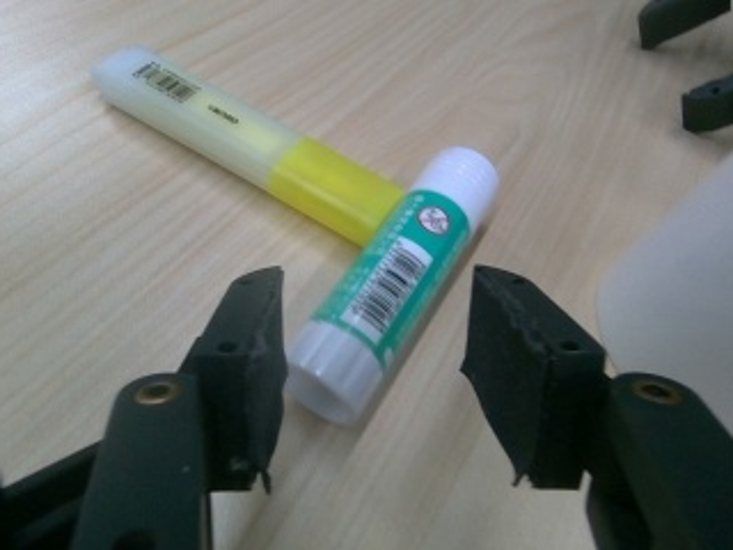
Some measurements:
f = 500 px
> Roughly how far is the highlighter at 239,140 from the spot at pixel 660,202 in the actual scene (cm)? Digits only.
17.3
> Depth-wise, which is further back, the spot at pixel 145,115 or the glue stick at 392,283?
spot at pixel 145,115
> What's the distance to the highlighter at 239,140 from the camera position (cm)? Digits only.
16.4
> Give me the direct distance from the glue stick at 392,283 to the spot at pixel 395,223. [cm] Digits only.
2.2
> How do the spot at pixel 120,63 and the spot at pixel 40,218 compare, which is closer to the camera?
spot at pixel 40,218
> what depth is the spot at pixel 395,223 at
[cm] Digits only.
14.7
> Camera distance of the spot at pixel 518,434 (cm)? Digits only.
8.3
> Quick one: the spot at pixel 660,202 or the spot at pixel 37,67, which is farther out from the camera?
spot at pixel 660,202
